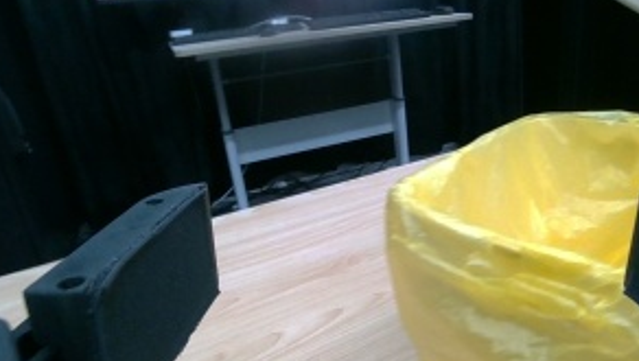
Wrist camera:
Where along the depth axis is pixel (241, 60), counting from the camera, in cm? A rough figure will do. 201 centimetres
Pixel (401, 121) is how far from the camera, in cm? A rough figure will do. 205 centimetres
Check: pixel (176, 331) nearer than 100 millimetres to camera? yes
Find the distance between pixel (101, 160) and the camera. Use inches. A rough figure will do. 80 inches
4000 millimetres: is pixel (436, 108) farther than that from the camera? no
